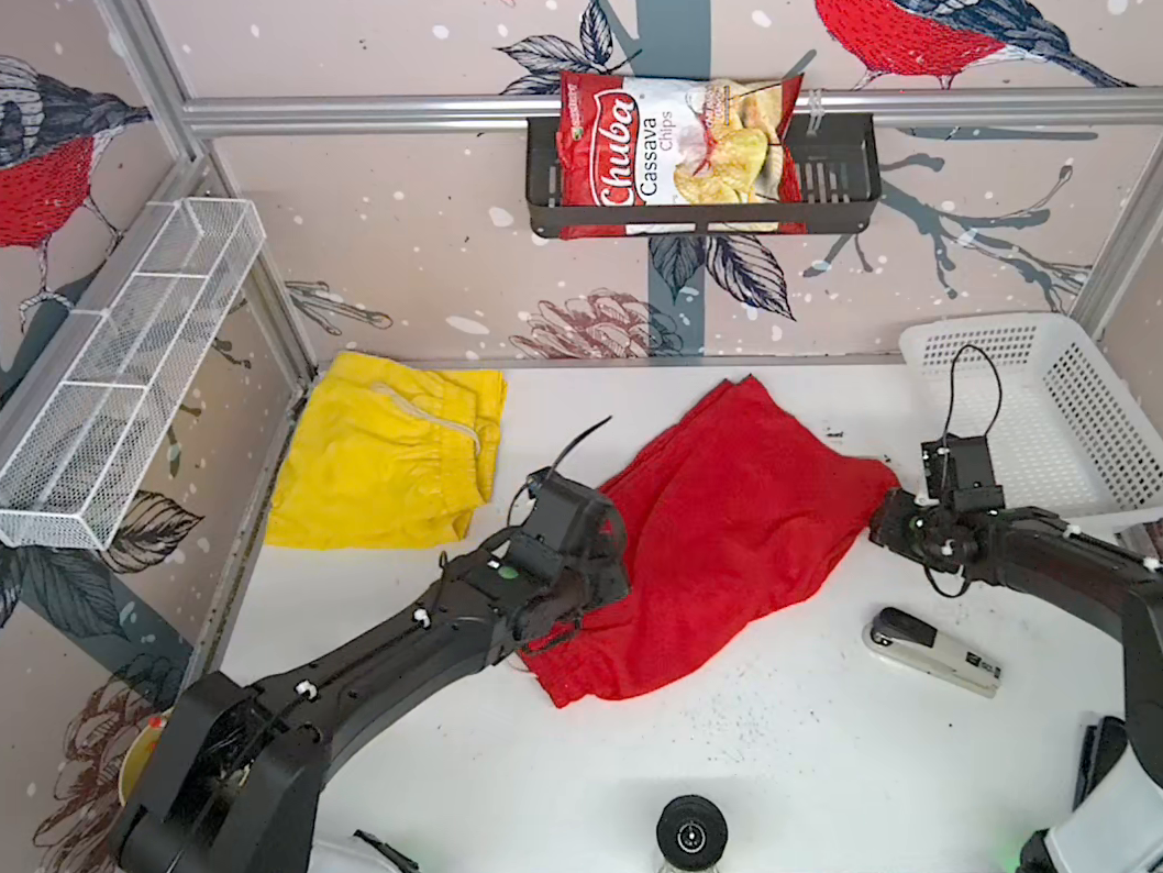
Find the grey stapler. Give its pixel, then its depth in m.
(893, 633), 0.897 m
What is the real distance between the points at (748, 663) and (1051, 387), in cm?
64.2
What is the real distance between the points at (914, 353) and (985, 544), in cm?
47.8
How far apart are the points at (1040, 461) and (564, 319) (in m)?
0.724
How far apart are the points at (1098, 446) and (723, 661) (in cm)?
60.5
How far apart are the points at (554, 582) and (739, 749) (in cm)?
33.9
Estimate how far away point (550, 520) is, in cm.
67.5
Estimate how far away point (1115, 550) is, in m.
0.598
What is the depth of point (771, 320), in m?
1.250
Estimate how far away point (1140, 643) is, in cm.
50.2
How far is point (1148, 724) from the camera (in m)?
0.503
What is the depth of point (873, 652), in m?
0.936
